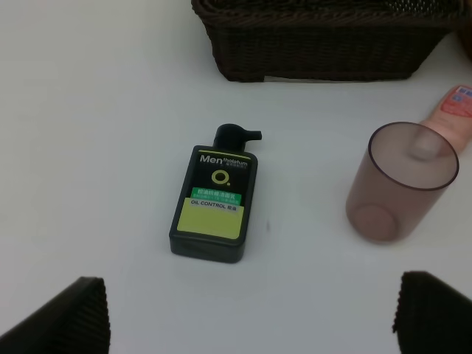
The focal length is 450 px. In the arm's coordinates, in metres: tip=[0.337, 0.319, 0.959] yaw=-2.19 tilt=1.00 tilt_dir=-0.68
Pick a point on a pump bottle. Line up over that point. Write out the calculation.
Pump bottle: at (214, 200)
Going straight down, the gripper lands: below the image
Error right in the image: about -0.003 m
Error up in the image: about 0.158 m
Image right, in the arm's axes = (cos(yaw), sin(yaw)) = (cos(-2.19), sin(-2.19)) = (-0.580, -0.814)
Image up, in the arm's axes = (-sin(yaw), cos(yaw)) = (0.814, -0.580)
Move = error right * image right + error up * image up = -0.003 * (-0.580, -0.814) + 0.158 * (0.814, -0.580) = (0.130, -0.089) m
New position = tip + move = (0.337, 0.319) + (0.130, -0.089) = (0.467, 0.230) m
Distance to move = sqrt(0.130^2 + (-0.089)^2) = 0.158 m
Already lined up (within 0.02 m)? 0.158 >= 0.02, so no
